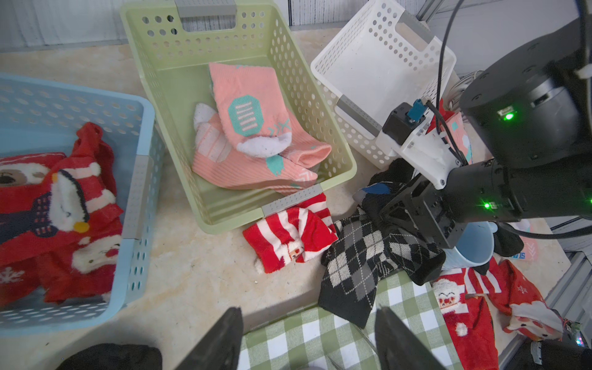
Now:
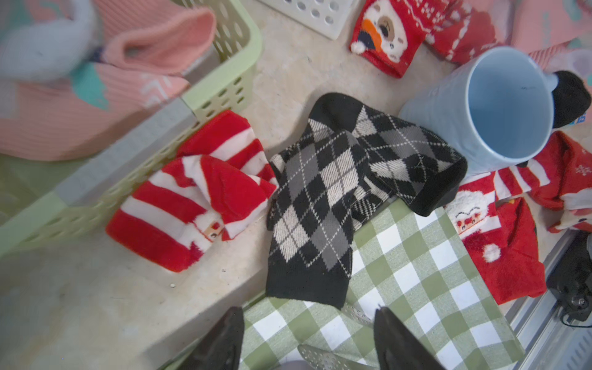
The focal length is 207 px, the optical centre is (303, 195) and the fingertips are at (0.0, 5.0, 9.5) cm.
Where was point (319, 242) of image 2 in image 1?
[357, 279]
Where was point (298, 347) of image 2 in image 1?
[325, 356]
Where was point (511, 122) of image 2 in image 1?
[472, 241]
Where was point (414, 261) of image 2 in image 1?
[409, 319]
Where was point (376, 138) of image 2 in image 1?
[394, 229]
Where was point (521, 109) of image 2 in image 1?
[478, 236]
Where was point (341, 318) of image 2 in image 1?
[355, 345]
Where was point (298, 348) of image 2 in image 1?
[325, 357]
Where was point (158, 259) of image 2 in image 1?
[263, 260]
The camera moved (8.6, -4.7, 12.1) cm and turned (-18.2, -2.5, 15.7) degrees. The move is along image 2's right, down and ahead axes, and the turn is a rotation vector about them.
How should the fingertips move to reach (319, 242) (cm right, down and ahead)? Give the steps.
Match in image 1: (357, 279)
Lens distortion: small
With the camera's turn undone = (357, 279) rotated by (18.2, 2.5, -15.7) degrees = (374, 193)
Parallax in x = 374 - 319 = 55 px
Pixels from centre = 374 - 303 = 71 px
Depth = (focal length · move right - pixels from centre · move ahead) / parallax = (207 · 8.6 - 71 · 12.1) / 55 = (1780.2 - 859.1) / 55 = 921.1 / 55 = 16.7 cm
Right of the camera ≈ 1.3 cm
Down from the camera ≈ 3.5 cm
Offset = (right, down, depth) - fingertips = (1.3, 3.5, 16.7) - (0.0, 5.0, 9.5) = (1.3, -1.5, 7.2) cm
Between the fingers? no
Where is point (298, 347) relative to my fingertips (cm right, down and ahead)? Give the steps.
Match in image 1: (325, 356)
Lens distortion: small
With the camera's turn undone = (325, 356) rotated by (18.2, 2.5, -15.7) degrees = (358, 260)
Parallax in y = 260 - 347 = -87 px
Pixels from centre = 260 - 195 = 65 px
Depth = (focal length · move down - pixels from centre · move ahead) / parallax = (207 · (-4.7) - 65 · 12.1) / (-87) = (-972.9 - 786.5) / (-87) = -1759.4 / (-87) = 20.2 cm
Right of the camera ≈ -0.4 cm
Down from the camera ≈ 13.8 cm
Offset = (right, down, depth) - fingertips = (-0.4, 13.8, 20.2) - (0.0, 5.0, 9.5) = (-0.4, 8.8, 10.7) cm
Between the fingers? no
